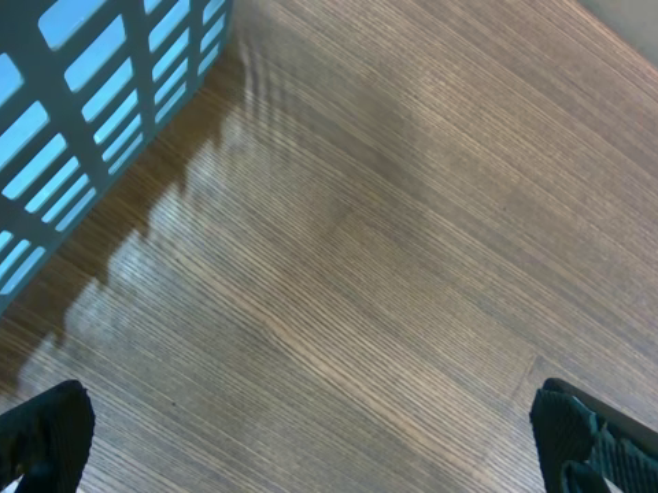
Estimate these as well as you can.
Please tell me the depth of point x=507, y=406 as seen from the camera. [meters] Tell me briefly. Around 0.296 m.
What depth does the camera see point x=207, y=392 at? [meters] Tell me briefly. The depth is 0.256 m.
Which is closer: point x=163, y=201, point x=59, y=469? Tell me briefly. Point x=59, y=469.
